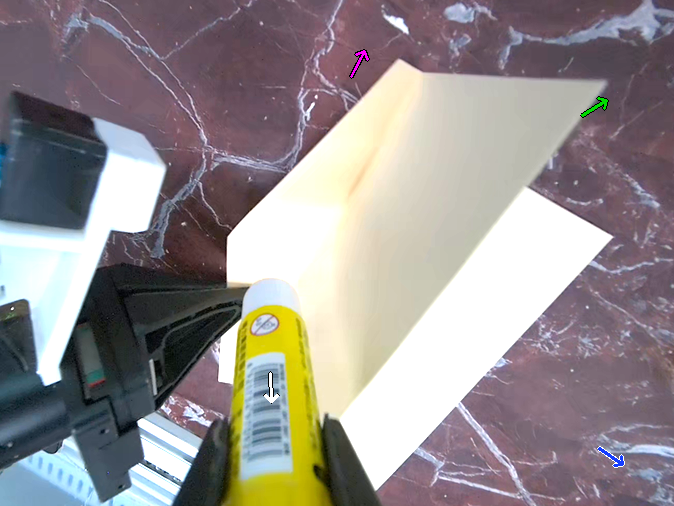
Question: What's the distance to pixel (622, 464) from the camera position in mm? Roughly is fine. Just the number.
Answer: 253

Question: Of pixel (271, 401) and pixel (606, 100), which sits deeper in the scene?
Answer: pixel (606, 100)

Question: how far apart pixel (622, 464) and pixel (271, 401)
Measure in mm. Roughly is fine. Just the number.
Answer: 262

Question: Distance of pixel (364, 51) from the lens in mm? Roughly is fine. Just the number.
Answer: 177

